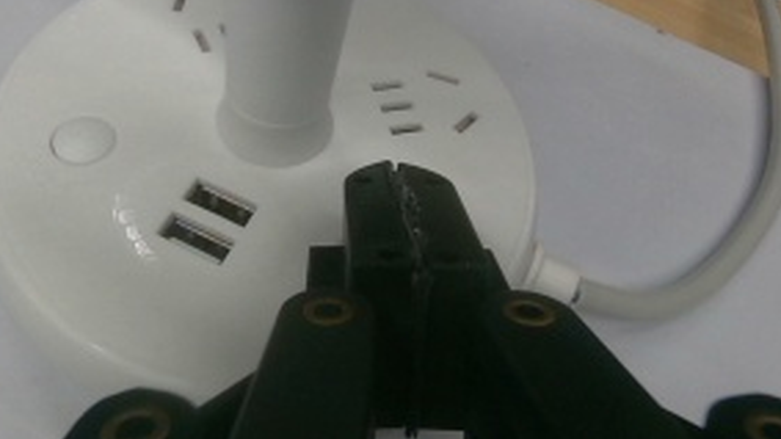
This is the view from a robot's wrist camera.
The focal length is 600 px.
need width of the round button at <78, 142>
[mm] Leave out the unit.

11

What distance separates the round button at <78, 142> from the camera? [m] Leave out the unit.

0.116

